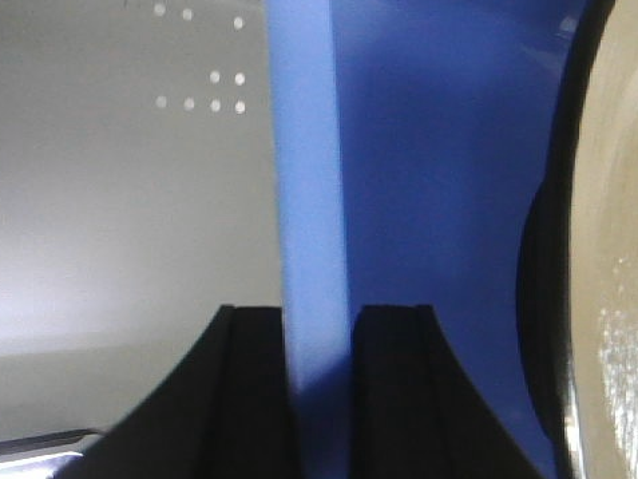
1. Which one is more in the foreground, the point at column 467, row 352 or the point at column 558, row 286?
The point at column 558, row 286
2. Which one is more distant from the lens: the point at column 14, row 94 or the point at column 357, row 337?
The point at column 14, row 94
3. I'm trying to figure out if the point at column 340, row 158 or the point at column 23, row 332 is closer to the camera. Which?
The point at column 340, row 158
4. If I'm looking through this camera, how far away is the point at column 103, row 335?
112 centimeters
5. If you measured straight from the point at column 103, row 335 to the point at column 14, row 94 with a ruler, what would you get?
41 centimeters
